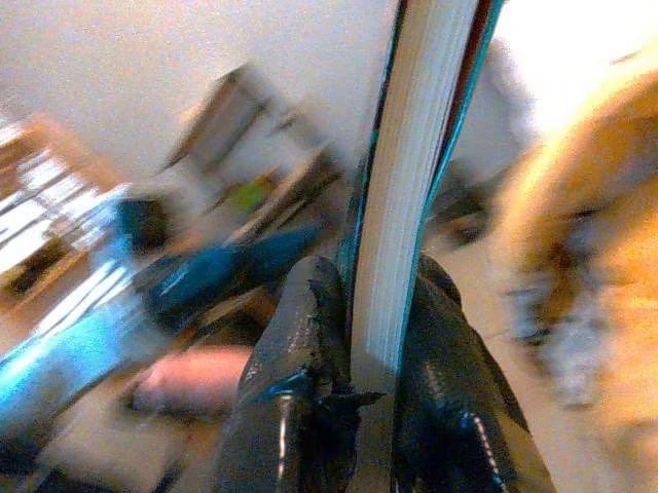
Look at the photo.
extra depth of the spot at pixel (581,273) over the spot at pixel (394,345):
29 centimetres
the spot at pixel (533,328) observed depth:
40 centimetres
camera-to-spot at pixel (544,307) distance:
39 centimetres
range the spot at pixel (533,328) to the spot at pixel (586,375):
9 centimetres
